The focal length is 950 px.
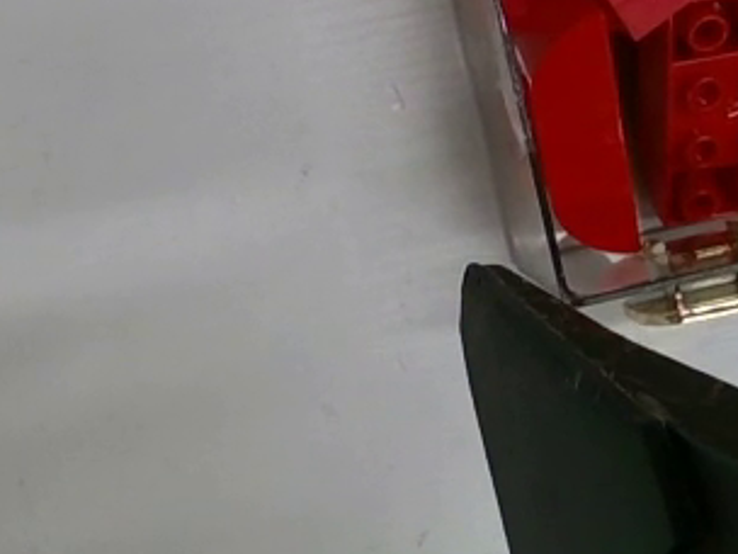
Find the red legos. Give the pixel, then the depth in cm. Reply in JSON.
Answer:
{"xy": [668, 49], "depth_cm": 23.5}

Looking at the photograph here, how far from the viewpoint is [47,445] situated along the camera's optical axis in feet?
0.918

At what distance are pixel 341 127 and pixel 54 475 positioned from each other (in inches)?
5.27

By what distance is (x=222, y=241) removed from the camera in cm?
27.4

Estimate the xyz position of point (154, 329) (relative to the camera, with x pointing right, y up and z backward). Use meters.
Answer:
(-0.063, -0.015, -0.276)

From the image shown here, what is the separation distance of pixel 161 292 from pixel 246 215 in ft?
0.111

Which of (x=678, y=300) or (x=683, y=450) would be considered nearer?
(x=683, y=450)

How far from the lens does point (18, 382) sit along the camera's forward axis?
10.91 inches

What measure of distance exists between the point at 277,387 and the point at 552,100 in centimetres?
11.4

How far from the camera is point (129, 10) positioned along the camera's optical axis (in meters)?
0.264

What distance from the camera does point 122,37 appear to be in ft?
0.870

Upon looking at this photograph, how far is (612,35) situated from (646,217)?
0.052 m

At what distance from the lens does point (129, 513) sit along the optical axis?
283 millimetres

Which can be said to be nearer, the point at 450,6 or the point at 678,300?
the point at 678,300

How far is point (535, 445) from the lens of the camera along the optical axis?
119mm

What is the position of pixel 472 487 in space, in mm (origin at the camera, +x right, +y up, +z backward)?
(28, -59, -285)

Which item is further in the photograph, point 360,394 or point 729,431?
point 360,394

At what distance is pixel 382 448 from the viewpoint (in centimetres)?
28.3
